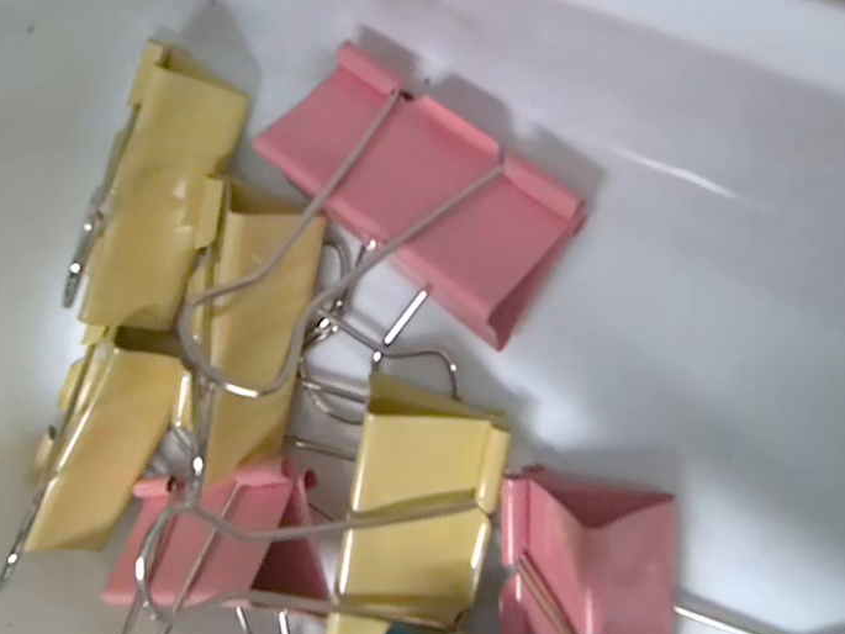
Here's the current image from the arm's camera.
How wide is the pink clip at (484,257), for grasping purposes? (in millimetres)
~24 millimetres.
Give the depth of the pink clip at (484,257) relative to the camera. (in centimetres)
~13.4 centimetres.
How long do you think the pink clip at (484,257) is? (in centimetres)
~5.2 centimetres.
